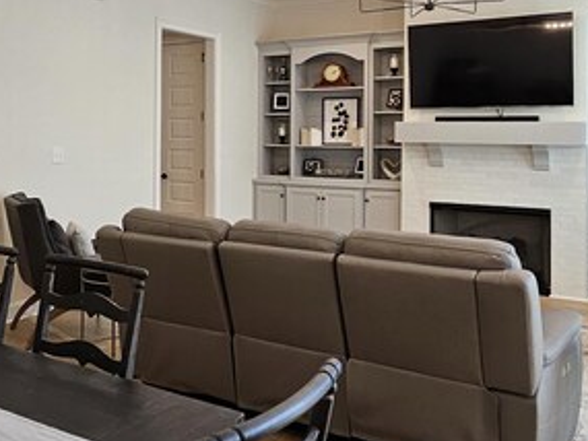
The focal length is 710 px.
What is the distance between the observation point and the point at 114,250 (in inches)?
130

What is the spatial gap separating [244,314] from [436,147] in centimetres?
397

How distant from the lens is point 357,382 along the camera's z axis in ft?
9.81

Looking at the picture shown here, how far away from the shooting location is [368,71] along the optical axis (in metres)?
7.11

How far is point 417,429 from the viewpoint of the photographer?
115 inches

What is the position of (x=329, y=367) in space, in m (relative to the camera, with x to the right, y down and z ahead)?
(0.05, 0.23, 1.20)

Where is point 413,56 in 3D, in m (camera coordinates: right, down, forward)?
(1.08, -1.52, 6.55)

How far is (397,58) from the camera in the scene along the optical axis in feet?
23.4

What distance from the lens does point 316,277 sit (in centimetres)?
285

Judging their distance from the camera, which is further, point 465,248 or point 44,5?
point 44,5

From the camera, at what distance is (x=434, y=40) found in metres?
6.43

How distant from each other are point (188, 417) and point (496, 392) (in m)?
1.49

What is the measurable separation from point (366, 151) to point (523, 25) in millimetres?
1874

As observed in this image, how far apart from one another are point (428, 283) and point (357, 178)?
188 inches

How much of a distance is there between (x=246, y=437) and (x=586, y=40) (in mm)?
5845

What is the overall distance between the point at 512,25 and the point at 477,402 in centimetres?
424

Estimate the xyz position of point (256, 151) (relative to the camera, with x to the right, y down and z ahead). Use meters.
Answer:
(-0.42, -0.76, 7.62)

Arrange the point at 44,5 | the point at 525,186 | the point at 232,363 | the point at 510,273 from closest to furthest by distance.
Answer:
the point at 510,273, the point at 232,363, the point at 44,5, the point at 525,186

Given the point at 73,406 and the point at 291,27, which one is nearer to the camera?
the point at 73,406

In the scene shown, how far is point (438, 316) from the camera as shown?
8.86 ft

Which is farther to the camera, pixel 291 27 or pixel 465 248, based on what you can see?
pixel 291 27

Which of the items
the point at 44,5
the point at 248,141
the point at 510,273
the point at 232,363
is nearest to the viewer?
the point at 510,273

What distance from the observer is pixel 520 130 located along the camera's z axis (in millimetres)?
6135
